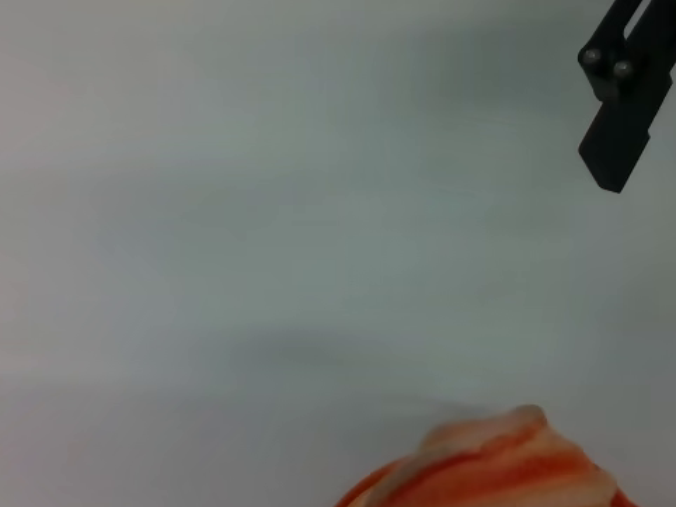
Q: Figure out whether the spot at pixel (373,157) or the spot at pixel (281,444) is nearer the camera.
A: the spot at pixel (281,444)
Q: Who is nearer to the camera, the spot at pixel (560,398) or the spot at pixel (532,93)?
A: the spot at pixel (560,398)
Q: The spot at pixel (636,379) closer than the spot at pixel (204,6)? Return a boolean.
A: true
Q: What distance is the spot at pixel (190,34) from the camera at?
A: ~45.6 cm
